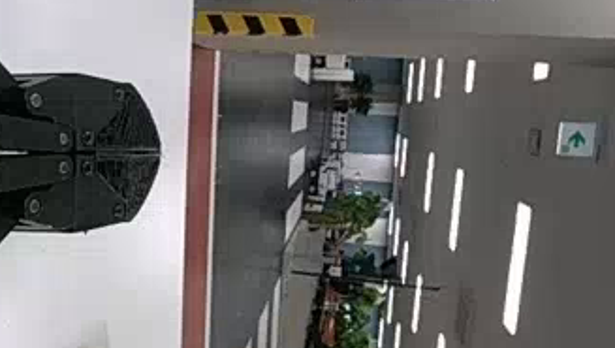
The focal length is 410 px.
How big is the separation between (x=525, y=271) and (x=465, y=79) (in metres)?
3.703

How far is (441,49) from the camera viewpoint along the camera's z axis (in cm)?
232.0

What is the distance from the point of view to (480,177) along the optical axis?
5.413m

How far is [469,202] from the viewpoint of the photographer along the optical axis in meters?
5.856

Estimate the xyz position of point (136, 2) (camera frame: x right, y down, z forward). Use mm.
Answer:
(-184, -184, 421)

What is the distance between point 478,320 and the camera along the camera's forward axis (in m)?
5.094

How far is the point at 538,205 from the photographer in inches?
144.56

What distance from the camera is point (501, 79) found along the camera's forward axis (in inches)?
189.74

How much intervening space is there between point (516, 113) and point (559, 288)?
1.893m

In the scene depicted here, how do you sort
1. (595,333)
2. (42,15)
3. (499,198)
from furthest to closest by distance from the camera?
(499,198), (595,333), (42,15)

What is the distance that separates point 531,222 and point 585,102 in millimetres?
1261

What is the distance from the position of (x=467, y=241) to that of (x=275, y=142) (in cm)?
301.2

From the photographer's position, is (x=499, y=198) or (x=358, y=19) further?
(x=499, y=198)

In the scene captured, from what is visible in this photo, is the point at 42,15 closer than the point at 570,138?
Yes

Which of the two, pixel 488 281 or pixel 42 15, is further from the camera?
pixel 488 281

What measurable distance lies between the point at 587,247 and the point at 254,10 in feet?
8.929

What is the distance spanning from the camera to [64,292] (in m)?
0.361

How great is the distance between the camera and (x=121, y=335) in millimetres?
462

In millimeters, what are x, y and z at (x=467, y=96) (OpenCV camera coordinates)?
(2468, -1199, 6303)

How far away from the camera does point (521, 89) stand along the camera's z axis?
4.206 m

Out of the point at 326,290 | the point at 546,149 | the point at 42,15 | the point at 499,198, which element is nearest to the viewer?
the point at 42,15

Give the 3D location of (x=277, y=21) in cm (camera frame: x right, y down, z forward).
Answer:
(-15.1, -76.2, 199.2)

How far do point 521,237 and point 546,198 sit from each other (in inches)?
22.30
